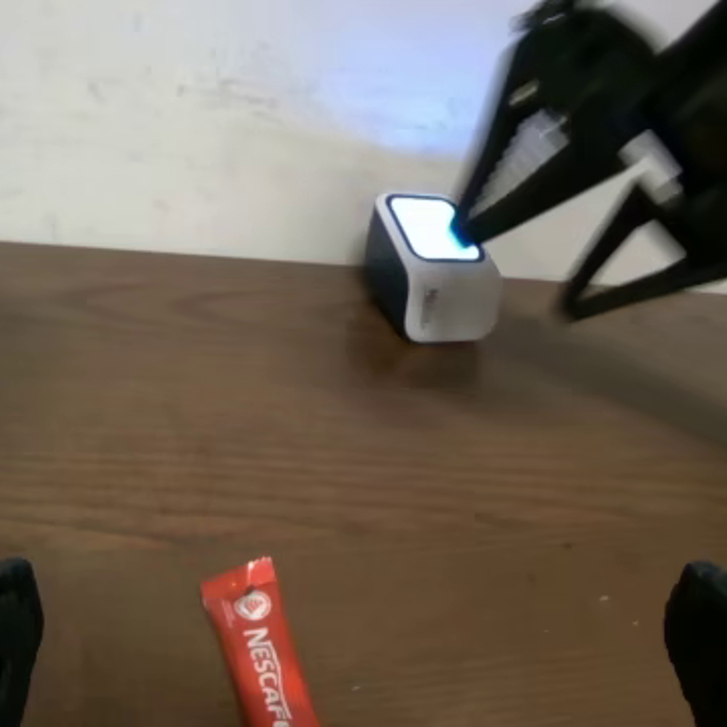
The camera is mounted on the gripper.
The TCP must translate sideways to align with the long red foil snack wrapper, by 4.8 centimeters left.
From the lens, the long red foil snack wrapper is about 28.6 centimeters away.
